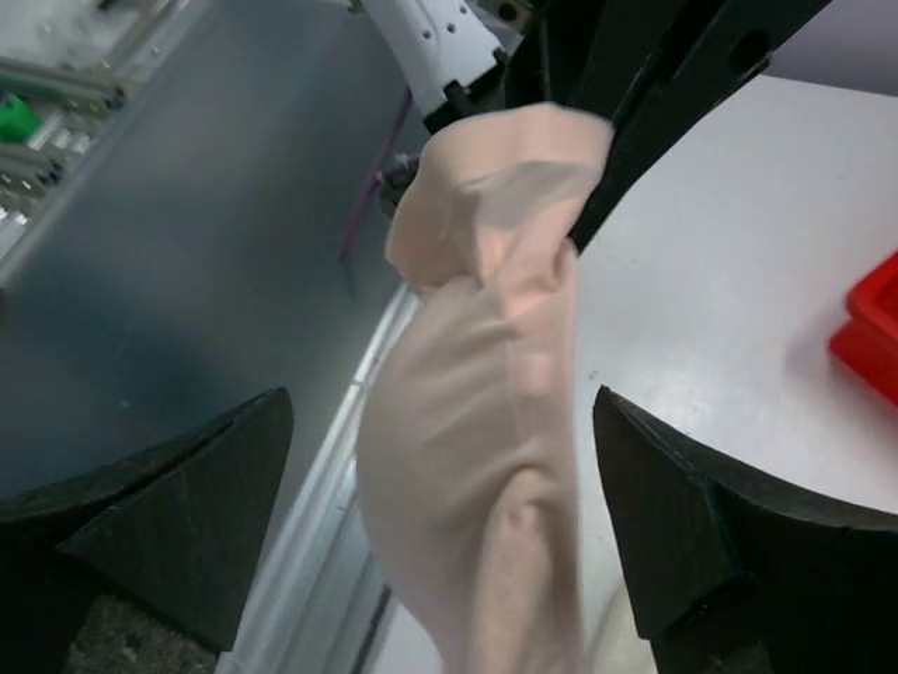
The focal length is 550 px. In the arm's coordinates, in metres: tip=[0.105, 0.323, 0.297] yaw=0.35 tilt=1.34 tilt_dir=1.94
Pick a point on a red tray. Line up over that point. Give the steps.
Red tray: at (865, 344)
Spot straight below the gripper: (440, 402)
Offset right in the image ≈ 0.280 m
Offset up in the image ≈ 0.123 m
Image right, in the arm's axes = (cos(yaw), sin(yaw)) = (cos(0.35), sin(0.35)) = (0.939, 0.343)
Image up, in the arm's axes = (-sin(yaw), cos(yaw)) = (-0.343, 0.939)
Move = offset right × image right + offset up × image up = 0.280 × (0.939, 0.343) + 0.123 × (-0.343, 0.939) = (0.221, 0.212) m
New position = tip + move = (0.105, 0.323) + (0.221, 0.212) = (0.326, 0.535) m
Distance to move = √(0.221² + 0.212²) = 0.306 m
Lined up before the move (within 0.02 m)? 0.306 ≥ 0.02, so no
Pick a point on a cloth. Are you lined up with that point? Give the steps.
Cloth: at (466, 466)
Spot straight below the gripper: (440, 402)
Offset right in the image ≈ 0.009 m
Offset up in the image ≈ -0.025 m
Image right, in the arm's axes = (cos(yaw), sin(yaw)) = (cos(0.35), sin(0.35)) = (0.939, 0.343)
Image up, in the arm's axes = (-sin(yaw), cos(yaw)) = (-0.343, 0.939)
Move = offset right × image right + offset up × image up = 0.009 × (0.939, 0.343) + (-0.025) × (-0.343, 0.939) = (0.017, -0.020) m
New position = tip + move = (0.105, 0.323) + (0.017, -0.020) = (0.122, 0.303) m
Distance to move = √(0.017² + (-0.020)²) = 0.026 m
Lined up (within 0.02 m)? 0.026 ≥ 0.02, so no
